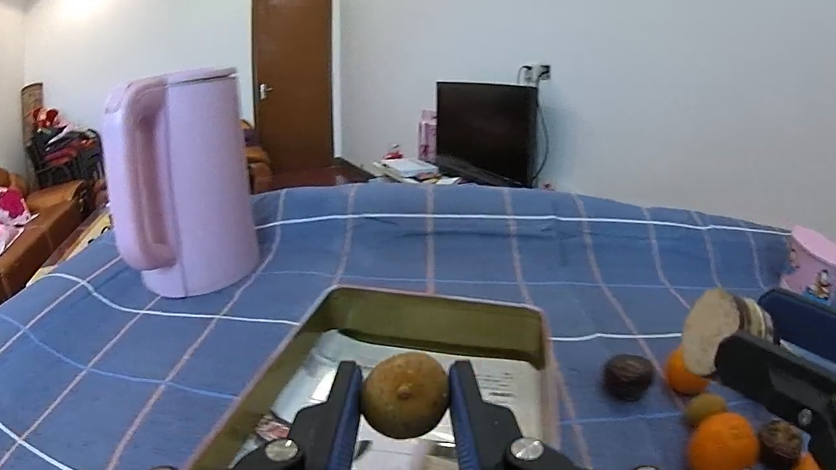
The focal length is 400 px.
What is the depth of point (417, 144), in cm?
249.9
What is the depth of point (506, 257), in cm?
41.1
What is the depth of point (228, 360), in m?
0.266
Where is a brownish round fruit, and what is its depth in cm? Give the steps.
Location: (404, 396)
Endpoints: (405, 352), (405, 439)
Apparent span = 439 - 352 = 87 px
True span ≈ 2.5 cm
Depth = focal length * true span / apparent span = 400 * 2.5 / 87 = 11.5 cm
